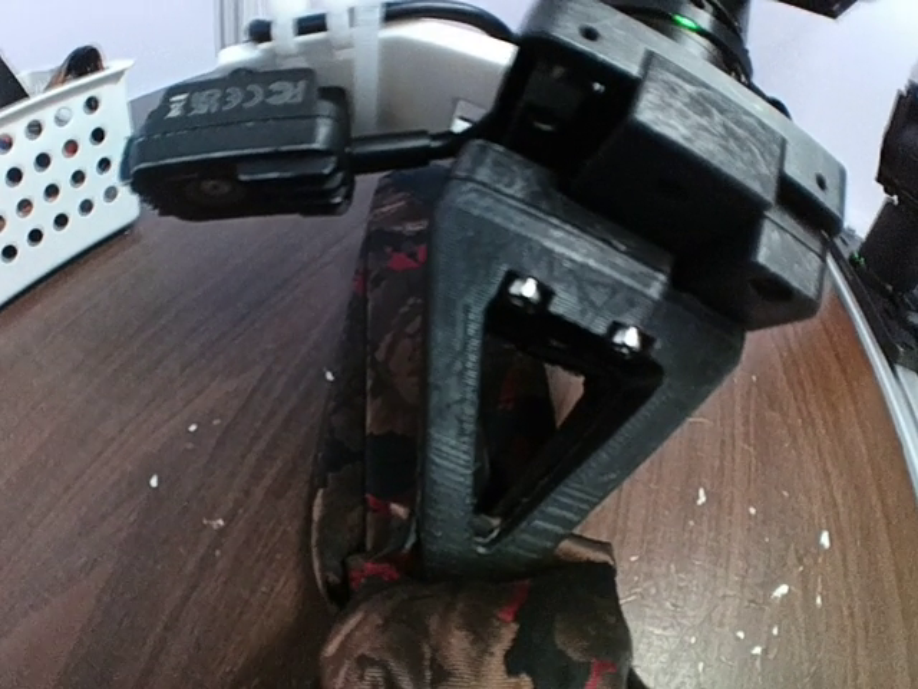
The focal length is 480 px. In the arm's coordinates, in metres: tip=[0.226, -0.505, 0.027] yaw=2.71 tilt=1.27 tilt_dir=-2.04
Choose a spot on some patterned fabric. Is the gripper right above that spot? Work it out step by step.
Patterned fabric: at (550, 630)
Where the gripper would land: (476, 609)
Gap right in the image ≈ 0.010 m
Gap up in the image ≈ -0.012 m
Image right, in the arm's axes = (cos(yaw), sin(yaw)) = (cos(2.71), sin(2.71)) = (-0.908, 0.418)
Image up, in the arm's axes = (-sin(yaw), cos(yaw)) = (-0.418, -0.908)
Move = gap right × image right + gap up × image up = 0.010 × (-0.908, 0.418) + (-0.012) × (-0.418, -0.908) = (-0.004, 0.015) m
Target = tip + move = (0.226, -0.505) + (-0.004, 0.015) = (0.222, -0.490) m
Length of the move = √((-0.004)² + 0.015²) = 0.016 m
Lined up (within 0.02 m)? 0.016 < 0.02, so yes
